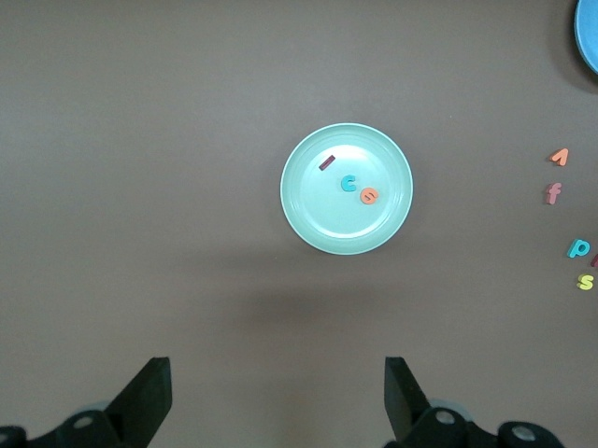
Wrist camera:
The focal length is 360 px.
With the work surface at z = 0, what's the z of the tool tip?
Approximately 16.3 in.
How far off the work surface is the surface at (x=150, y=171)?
Approximately 0.0 in.
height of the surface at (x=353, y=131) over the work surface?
Approximately 0.6 in.
